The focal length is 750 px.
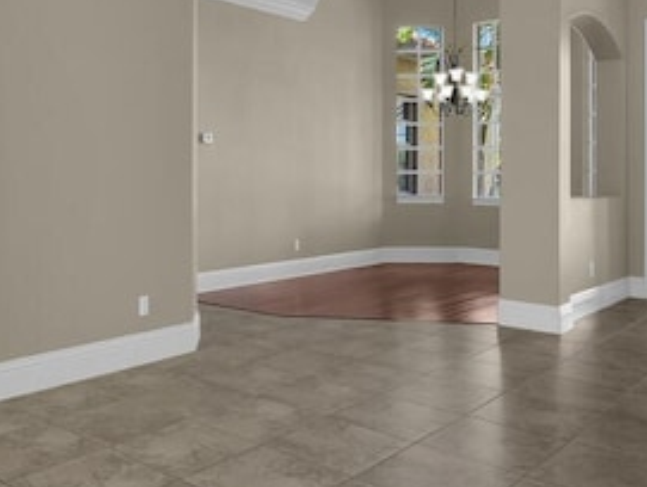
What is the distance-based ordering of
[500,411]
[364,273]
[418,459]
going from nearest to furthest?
[418,459] → [500,411] → [364,273]

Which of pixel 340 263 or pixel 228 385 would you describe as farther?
pixel 340 263

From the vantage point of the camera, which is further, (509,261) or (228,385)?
(509,261)

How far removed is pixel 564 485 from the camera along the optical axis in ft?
10.1

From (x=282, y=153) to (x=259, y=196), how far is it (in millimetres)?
636

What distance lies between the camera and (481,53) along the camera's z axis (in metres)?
9.95

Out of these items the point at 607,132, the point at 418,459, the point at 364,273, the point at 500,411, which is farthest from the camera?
the point at 364,273

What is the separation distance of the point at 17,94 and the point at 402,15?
22.8ft

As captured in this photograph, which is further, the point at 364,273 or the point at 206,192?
the point at 364,273

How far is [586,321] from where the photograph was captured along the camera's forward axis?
6275mm

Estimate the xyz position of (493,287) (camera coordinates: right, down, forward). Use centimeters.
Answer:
(170, 42, 801)

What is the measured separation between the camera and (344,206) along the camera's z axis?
30.9 ft

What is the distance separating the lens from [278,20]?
8.20 m

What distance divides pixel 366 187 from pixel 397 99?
1295 millimetres

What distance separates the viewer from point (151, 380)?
4.40m

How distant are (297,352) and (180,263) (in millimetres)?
989

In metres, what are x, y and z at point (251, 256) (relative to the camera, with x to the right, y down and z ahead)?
(-0.80, 0.12, 8.04)

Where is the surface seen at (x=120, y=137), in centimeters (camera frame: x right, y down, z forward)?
(-128, -67, 453)

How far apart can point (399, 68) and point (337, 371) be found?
635cm

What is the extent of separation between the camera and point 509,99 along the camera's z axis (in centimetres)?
586

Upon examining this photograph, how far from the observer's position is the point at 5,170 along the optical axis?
3911mm

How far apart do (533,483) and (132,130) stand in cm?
300

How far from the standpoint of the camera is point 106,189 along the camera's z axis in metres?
4.48
